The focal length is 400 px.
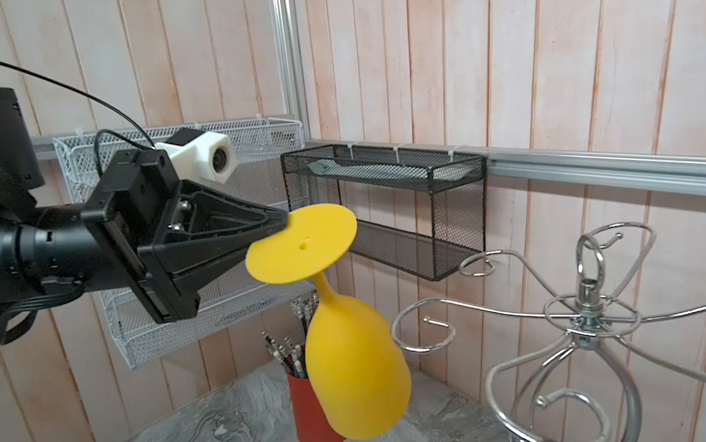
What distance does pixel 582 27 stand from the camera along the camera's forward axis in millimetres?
428

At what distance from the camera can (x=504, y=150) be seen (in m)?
0.499

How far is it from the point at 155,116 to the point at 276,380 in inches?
18.67

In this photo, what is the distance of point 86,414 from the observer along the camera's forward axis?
0.710 metres

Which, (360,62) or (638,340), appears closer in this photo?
(638,340)

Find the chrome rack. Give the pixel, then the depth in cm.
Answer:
(589, 311), 23.1 cm

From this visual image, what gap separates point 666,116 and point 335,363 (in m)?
0.404

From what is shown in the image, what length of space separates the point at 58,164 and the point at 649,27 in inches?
30.69

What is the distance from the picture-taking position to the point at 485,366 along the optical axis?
62.8 centimetres

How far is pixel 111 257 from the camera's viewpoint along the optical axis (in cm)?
26.0

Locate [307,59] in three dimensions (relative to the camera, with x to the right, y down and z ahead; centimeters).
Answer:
(-8.4, -29.4, 81.4)

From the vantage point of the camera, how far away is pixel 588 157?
40.4 cm

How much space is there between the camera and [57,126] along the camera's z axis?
645mm

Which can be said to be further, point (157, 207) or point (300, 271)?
point (157, 207)

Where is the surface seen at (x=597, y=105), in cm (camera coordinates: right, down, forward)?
(28.3, -12.4, 43.0)

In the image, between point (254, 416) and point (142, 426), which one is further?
point (142, 426)

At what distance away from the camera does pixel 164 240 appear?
0.263m

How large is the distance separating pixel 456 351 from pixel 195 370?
1.639ft
